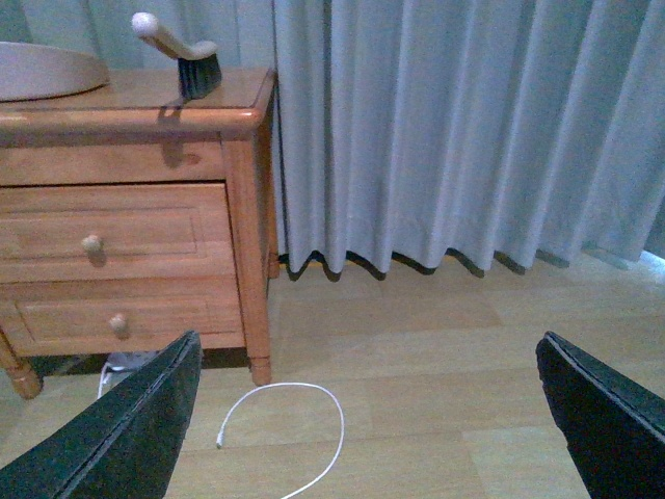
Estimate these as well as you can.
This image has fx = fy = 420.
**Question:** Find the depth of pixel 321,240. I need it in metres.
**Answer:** It's roughly 0.971 metres from the lens.

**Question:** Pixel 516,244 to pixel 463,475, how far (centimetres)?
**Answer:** 56.1 centimetres

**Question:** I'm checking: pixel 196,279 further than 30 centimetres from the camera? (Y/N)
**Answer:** Y.

